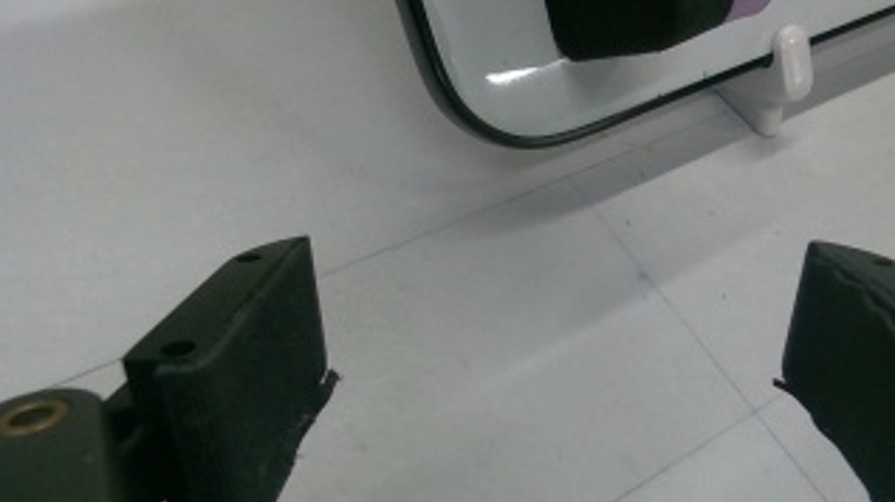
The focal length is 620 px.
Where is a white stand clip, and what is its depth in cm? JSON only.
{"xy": [758, 94], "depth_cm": 20.7}
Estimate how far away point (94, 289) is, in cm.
16.4
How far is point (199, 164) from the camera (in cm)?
18.7
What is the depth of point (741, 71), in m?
0.19
